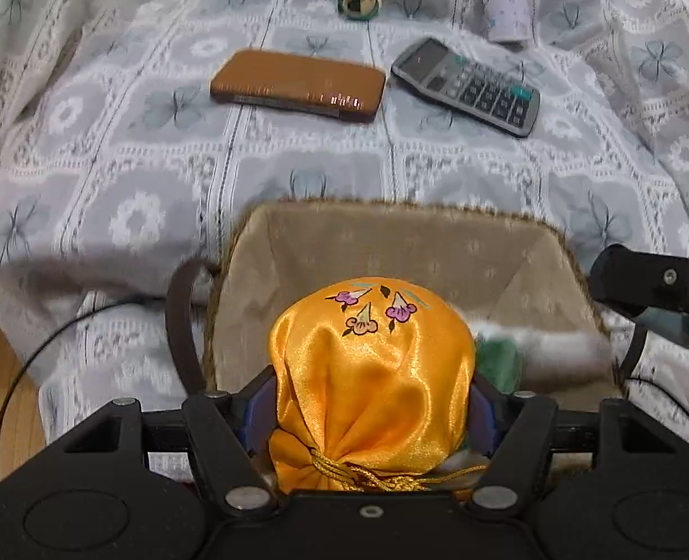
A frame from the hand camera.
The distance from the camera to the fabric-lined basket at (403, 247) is 299 millimetres.
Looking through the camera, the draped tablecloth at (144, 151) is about 301 millimetres away.
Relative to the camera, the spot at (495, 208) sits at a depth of 304 millimetres.
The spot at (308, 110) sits 337 millimetres from the camera.
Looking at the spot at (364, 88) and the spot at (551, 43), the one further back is the spot at (551, 43).
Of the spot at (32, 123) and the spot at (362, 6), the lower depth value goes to the spot at (32, 123).
